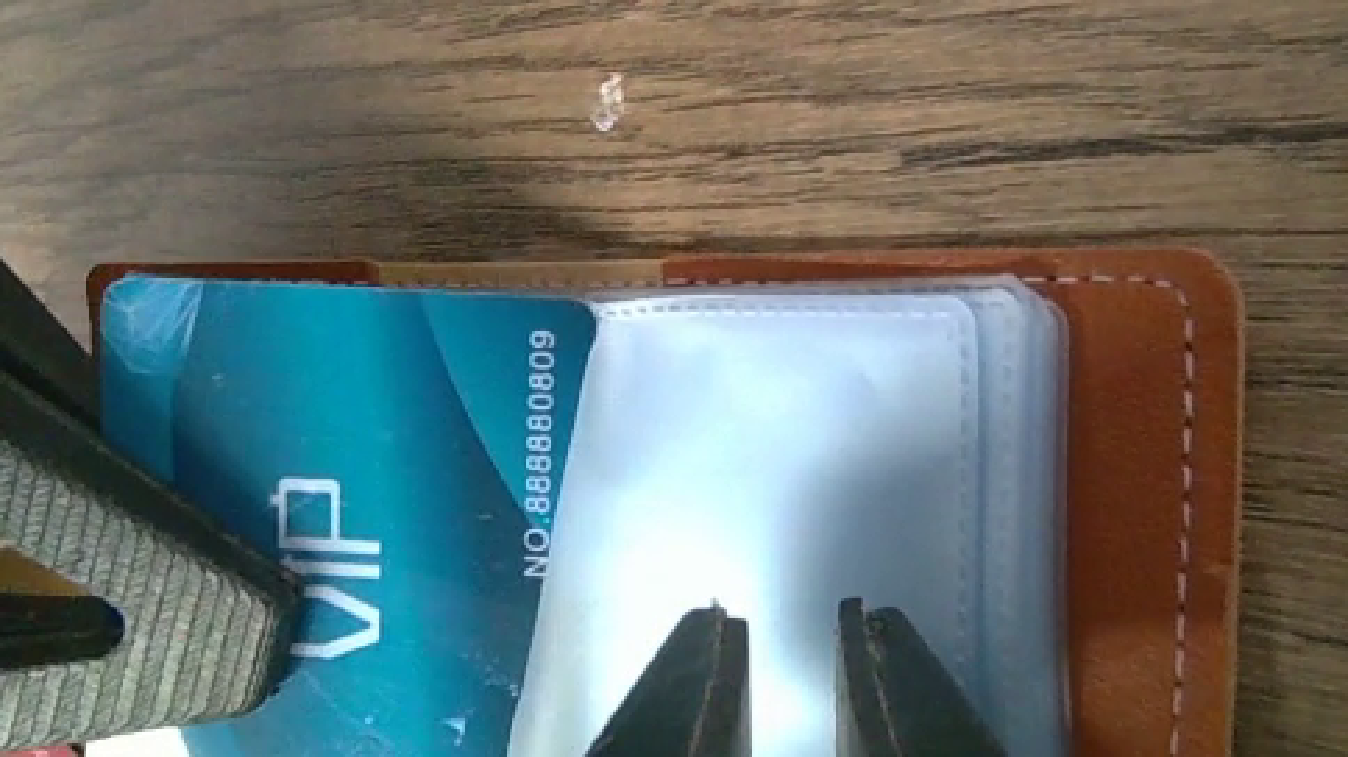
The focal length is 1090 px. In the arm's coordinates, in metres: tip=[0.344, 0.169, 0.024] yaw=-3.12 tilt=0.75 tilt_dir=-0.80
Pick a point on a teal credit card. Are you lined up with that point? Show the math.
Teal credit card: pixel (374, 435)
Where the gripper would land if lowered vertically: (827, 660)
Gap right in the picture: about -0.048 m
Gap up in the picture: about 0.019 m
Picture right, in the arm's axes = (cos(yaw), sin(yaw)) = (cos(-3.12), sin(-3.12)) = (-1.000, -0.022)
Picture up, in the arm's axes = (-sin(yaw), cos(yaw)) = (0.022, -1.000)
Move = gap right * picture right + gap up * picture up = -0.048 * (-1.000, -0.022) + 0.019 * (0.022, -1.000) = (0.048, -0.018) m
Target = tip + move = (0.344, 0.169) + (0.048, -0.018) = (0.392, 0.151) m
Distance to move = sqrt(0.048^2 + (-0.018)^2) = 0.051 m
Lined up (within 0.02 m)? 0.051 >= 0.02, so no
